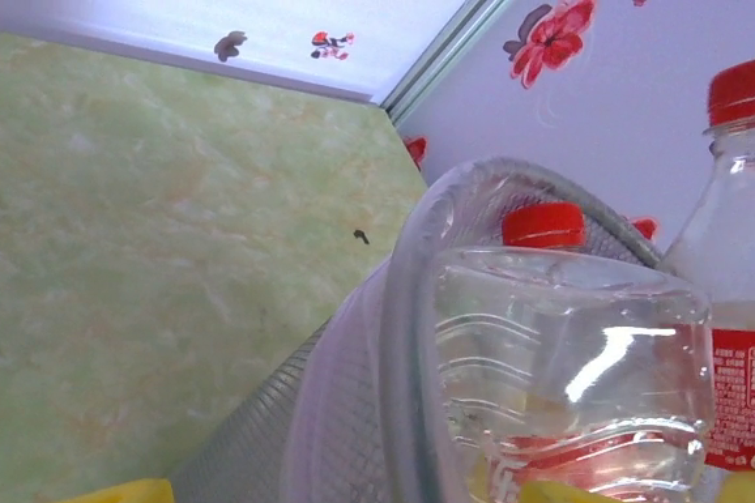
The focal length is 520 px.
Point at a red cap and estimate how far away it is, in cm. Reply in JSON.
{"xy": [551, 225], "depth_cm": 19.2}
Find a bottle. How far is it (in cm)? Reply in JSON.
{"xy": [711, 254], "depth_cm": 18.5}
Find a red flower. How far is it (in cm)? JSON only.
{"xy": [554, 39], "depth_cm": 64.6}
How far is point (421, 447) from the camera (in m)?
0.092
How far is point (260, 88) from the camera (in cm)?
61.2
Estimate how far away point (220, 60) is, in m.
0.588
